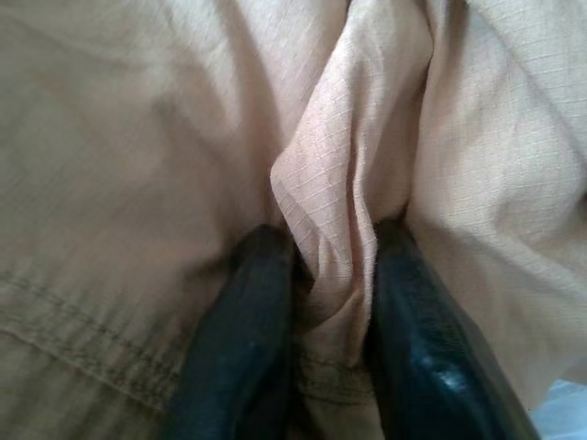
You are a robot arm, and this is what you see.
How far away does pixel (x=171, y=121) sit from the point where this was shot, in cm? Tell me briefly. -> Pixel (x=171, y=121) is at a depth of 7.4 cm.
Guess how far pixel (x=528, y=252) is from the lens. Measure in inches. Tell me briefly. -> The z-distance from the camera to pixel (x=528, y=252) is 3.2 in.
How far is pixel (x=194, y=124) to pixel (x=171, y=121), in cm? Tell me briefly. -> The vector from pixel (x=194, y=124) to pixel (x=171, y=121) has a length of 0.5 cm.
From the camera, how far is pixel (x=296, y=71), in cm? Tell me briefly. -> Along the camera's viewing axis, pixel (x=296, y=71) is 8.0 cm out.
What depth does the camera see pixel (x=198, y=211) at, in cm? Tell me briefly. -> From where the picture was taken, pixel (x=198, y=211) is about 7.8 cm away.
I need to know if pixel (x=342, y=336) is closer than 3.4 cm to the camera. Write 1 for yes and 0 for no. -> 0
